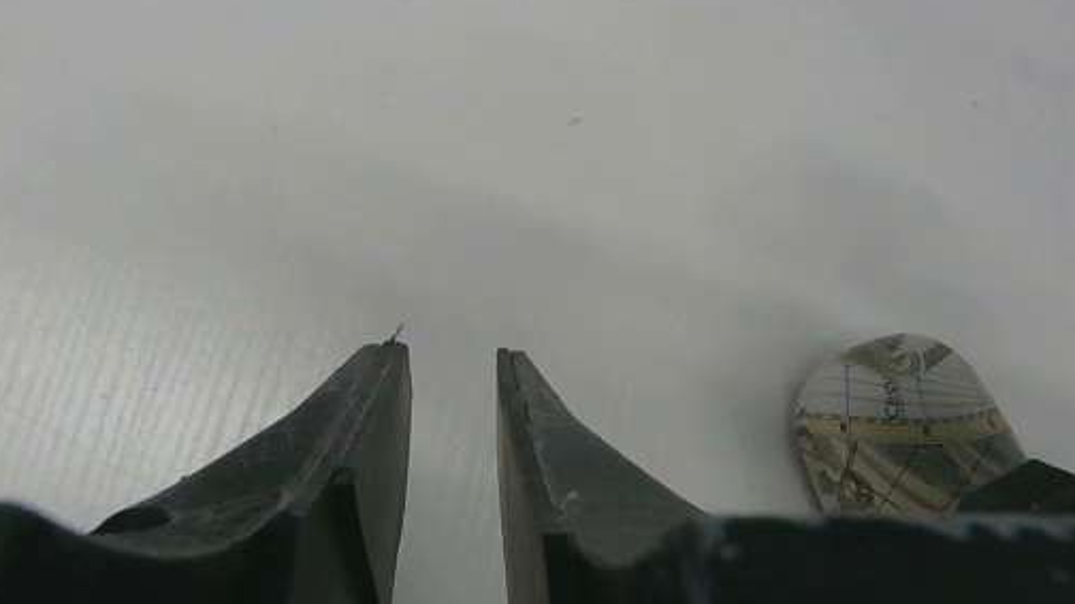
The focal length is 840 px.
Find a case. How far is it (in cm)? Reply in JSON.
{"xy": [903, 417], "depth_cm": 24.2}
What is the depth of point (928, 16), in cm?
34.8
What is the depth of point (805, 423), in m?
0.255
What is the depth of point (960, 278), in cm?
31.1
